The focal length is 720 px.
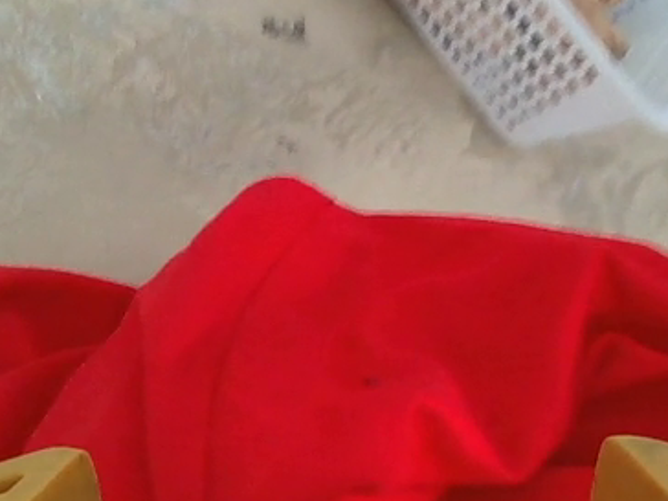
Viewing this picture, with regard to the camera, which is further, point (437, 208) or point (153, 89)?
point (437, 208)

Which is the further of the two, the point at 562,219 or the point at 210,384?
the point at 562,219

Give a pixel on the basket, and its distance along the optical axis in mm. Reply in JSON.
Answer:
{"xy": [527, 15], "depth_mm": 368}

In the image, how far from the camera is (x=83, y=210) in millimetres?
290

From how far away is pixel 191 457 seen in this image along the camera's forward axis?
0.486 ft

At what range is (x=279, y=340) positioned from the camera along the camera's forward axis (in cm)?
16.9

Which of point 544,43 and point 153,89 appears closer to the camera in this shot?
point 153,89

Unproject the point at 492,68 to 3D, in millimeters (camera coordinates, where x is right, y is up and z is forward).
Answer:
(93, 107, 415)

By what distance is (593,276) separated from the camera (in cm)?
16.1

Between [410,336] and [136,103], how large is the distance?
0.204 m

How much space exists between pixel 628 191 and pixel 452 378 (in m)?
0.409

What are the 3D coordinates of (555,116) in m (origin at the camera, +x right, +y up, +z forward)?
(0.127, 0.077, 0.405)

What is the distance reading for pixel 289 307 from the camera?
178 mm

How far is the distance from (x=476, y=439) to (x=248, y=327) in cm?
5.9

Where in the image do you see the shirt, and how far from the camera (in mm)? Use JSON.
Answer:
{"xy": [377, 400], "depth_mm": 146}

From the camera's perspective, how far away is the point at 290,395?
0.155 meters

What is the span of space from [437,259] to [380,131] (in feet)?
0.738

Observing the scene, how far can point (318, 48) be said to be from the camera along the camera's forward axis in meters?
0.395

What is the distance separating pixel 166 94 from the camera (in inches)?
13.00
